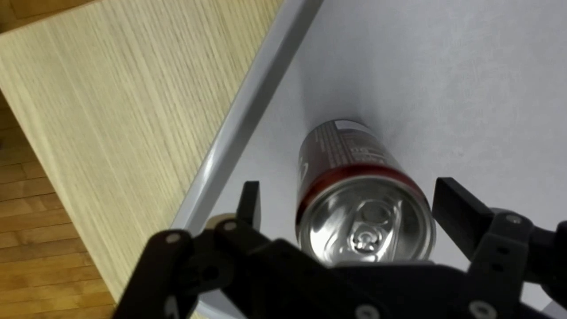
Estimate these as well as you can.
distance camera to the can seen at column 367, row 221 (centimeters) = 12.7
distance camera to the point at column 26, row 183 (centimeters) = 108.1
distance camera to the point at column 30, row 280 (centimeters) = 120.8
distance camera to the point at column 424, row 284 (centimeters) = 8.5
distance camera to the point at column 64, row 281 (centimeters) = 120.0
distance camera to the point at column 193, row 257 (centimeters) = 10.3
